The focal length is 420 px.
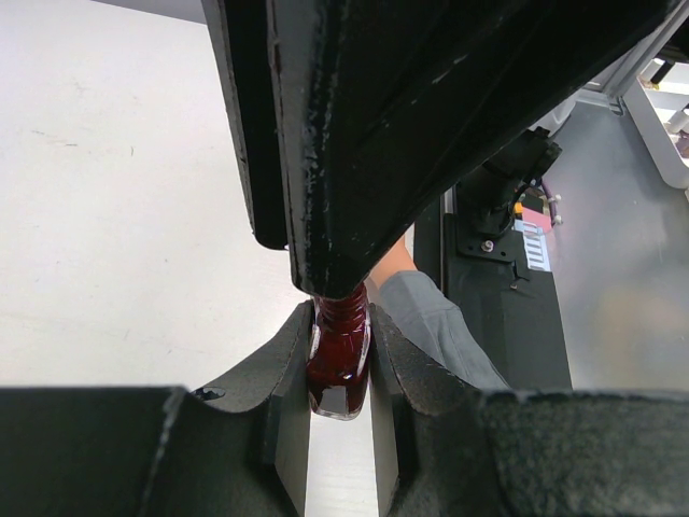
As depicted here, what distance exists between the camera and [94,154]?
484mm

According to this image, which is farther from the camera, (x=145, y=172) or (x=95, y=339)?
(x=145, y=172)

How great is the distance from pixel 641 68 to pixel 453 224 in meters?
0.457

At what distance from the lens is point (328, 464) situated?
1.177 ft

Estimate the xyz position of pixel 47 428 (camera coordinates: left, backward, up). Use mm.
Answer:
(23, -32, -13)

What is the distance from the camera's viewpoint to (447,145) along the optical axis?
75 mm

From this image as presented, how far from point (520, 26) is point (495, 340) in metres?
0.415

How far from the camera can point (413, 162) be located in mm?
73

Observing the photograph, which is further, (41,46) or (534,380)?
(41,46)

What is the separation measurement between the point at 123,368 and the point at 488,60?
0.396 meters

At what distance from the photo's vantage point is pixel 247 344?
15.74 inches

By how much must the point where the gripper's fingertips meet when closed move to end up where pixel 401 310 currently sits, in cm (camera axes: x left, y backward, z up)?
(-5.2, -24.5, -2.5)

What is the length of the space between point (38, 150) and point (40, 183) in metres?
0.051

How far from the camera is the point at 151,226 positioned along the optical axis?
448 mm

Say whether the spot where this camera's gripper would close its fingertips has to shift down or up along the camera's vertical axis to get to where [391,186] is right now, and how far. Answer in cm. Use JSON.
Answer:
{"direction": "up", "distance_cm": 3.1}

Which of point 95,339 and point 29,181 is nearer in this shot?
point 95,339

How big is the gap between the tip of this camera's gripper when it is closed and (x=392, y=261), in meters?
0.279

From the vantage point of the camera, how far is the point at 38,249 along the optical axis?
1.361ft

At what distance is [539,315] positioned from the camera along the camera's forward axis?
1.528 ft

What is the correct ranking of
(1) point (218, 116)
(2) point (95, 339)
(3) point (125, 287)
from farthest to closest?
(1) point (218, 116)
(3) point (125, 287)
(2) point (95, 339)

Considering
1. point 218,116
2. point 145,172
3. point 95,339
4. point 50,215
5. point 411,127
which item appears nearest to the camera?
point 411,127

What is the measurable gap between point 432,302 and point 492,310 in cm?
10.7

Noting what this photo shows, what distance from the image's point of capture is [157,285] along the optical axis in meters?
0.415

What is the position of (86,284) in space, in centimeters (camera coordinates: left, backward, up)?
(25.2, -40.4, -1.9)

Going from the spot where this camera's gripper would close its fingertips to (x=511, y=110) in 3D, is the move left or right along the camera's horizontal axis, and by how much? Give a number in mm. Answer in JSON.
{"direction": "right", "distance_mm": 30}

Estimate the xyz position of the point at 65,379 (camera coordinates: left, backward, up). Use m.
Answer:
(0.242, -0.358, -0.098)

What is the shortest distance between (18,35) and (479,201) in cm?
64.9
